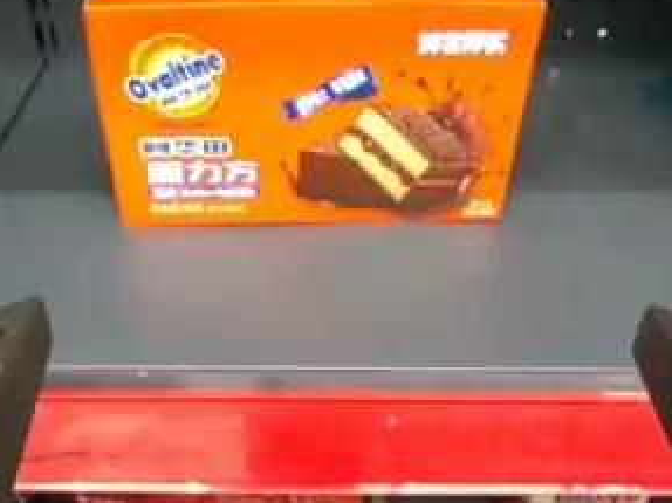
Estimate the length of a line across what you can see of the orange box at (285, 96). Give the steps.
Physical size ≈ 17.7 cm
Edges: (100, 98), (526, 95)
Size in pixels = √((526 − 100)² + (98 − 95)²) = 426 px
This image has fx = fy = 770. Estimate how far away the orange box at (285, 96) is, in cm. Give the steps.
Depth = focal length × physical size ÷ size in pixels = 770 × 17.7 ÷ 426 = 32.0 cm
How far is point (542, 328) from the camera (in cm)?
30.3
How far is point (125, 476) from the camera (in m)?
0.298
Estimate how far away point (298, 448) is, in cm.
29.4
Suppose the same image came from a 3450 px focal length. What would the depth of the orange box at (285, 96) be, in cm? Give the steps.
Depth = focal length × physical size ÷ size in pixels = 3450 × 17.7 ÷ 426 = 143.3 cm
